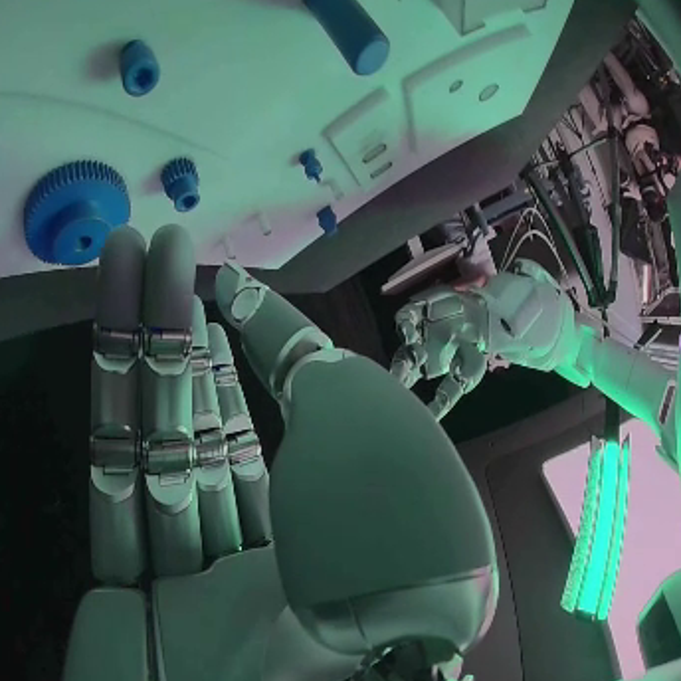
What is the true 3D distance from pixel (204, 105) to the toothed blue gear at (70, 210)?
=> Roughly 7.9 cm.
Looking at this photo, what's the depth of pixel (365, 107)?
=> 17.0 cm or so.
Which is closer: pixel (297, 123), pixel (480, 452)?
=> Pixel (297, 123).
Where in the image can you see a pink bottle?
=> This photo doesn't show any pink bottle.
